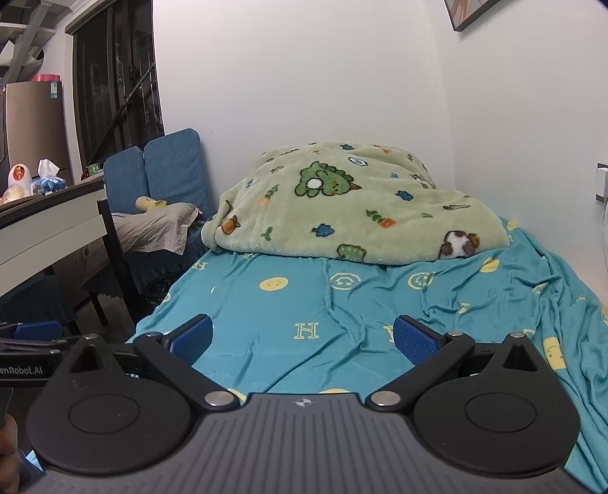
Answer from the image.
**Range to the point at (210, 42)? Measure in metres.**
about 1.147m

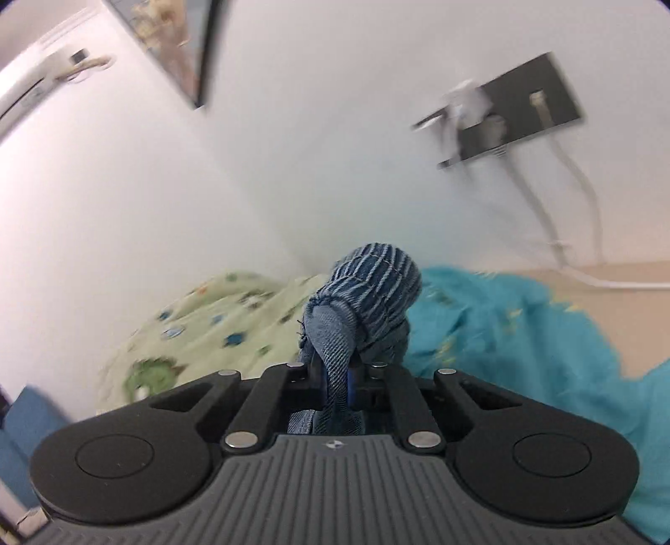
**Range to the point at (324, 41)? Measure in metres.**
about 0.420m

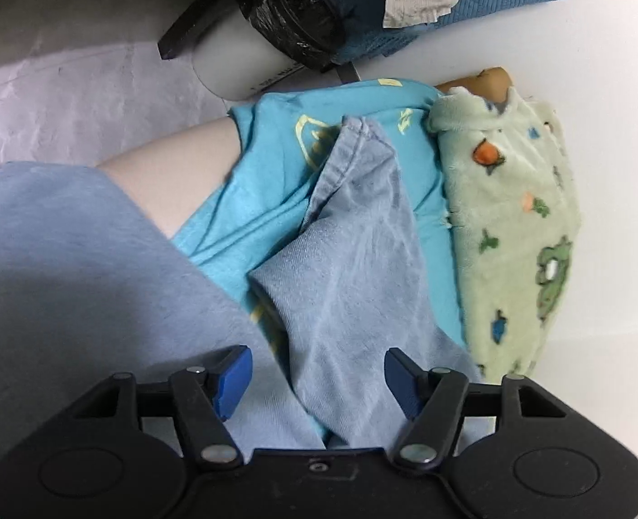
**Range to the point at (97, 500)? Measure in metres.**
about 0.037m

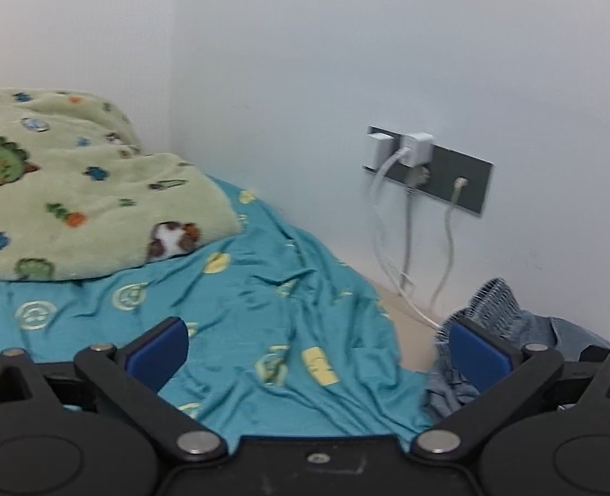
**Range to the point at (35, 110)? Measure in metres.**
about 0.901m

